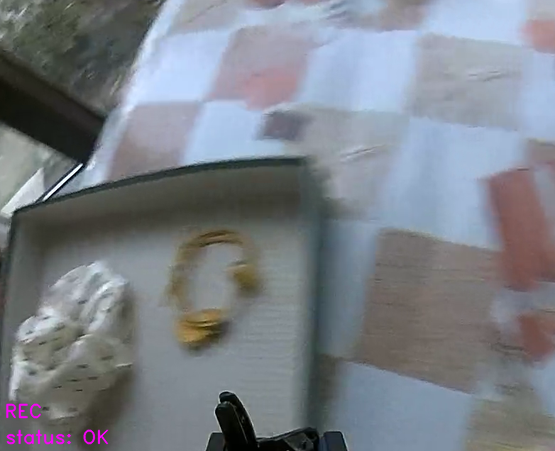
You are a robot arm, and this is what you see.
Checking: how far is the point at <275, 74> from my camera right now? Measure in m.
around 0.264 metres
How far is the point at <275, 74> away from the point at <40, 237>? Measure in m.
around 0.192 metres
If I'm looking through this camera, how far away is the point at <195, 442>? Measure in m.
around 0.200 metres
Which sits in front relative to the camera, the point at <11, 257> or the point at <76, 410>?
the point at <76, 410>
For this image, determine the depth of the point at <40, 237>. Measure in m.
around 0.278 metres
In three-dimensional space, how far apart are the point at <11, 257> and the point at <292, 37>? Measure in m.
around 0.234 metres
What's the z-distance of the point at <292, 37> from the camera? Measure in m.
around 0.271 metres
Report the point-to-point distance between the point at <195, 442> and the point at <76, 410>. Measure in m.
around 0.071 metres
